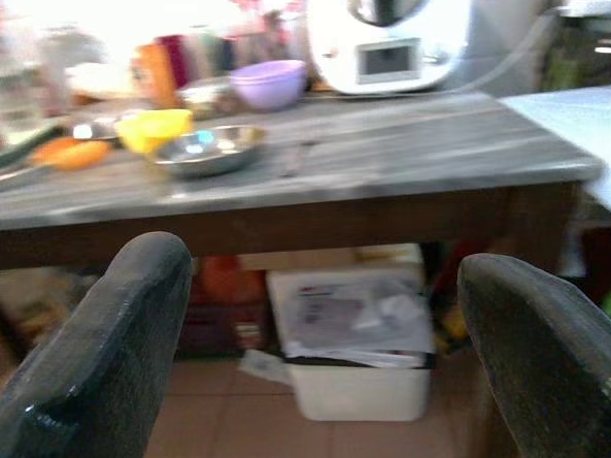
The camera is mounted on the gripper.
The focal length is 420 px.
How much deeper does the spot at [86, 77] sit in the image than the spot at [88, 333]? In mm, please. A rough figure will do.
Close to 767 millimetres.
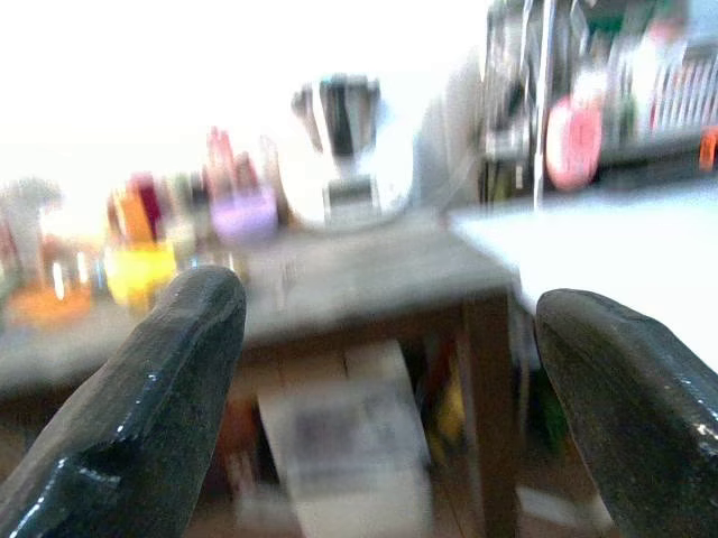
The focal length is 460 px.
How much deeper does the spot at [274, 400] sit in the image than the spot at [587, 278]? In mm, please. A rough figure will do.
Close to 606 millimetres.
